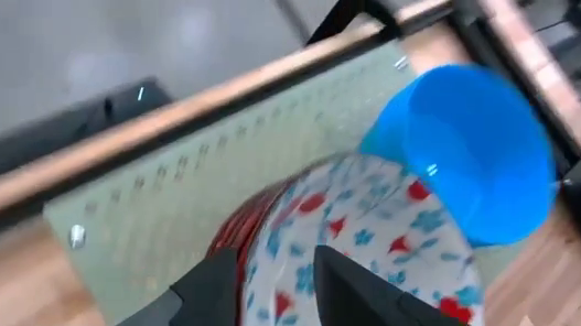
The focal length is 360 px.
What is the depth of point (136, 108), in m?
0.740
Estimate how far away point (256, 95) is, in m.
0.416
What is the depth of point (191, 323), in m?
0.060
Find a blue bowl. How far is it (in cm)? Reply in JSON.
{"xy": [459, 128], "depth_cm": 28.3}
